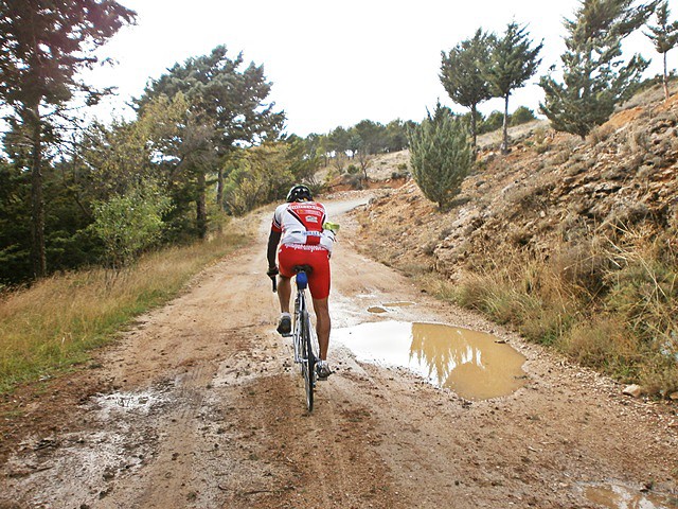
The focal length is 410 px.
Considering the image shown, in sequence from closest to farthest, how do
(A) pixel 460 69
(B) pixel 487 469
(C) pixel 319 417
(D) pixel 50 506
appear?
1. (D) pixel 50 506
2. (B) pixel 487 469
3. (C) pixel 319 417
4. (A) pixel 460 69

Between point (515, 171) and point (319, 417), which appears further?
point (515, 171)

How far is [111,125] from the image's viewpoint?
12273mm

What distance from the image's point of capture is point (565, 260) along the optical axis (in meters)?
6.47

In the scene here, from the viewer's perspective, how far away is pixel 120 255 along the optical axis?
10875 millimetres

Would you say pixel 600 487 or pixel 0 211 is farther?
pixel 0 211

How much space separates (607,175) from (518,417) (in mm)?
6056

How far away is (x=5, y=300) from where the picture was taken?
312 inches

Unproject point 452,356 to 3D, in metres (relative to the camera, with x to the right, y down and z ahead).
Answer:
(1.50, 1.35, 5.44)

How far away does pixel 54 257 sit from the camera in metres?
13.2

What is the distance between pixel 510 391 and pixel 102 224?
33.1 ft

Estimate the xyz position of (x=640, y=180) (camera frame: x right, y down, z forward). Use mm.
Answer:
(5073, -1239, 6949)

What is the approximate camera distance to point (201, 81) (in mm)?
19703

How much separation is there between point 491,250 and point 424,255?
11.0ft

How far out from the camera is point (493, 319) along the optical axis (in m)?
6.88

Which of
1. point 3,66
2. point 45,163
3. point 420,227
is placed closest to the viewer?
point 3,66

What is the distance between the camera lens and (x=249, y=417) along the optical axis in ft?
11.8

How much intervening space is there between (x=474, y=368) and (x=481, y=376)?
0.91ft

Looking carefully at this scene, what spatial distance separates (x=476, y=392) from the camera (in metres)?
4.29

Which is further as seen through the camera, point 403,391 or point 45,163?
point 45,163

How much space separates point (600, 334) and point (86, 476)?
534cm

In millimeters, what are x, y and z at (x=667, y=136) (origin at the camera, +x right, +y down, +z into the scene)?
(5900, -2119, 7406)

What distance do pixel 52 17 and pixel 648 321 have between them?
389 inches
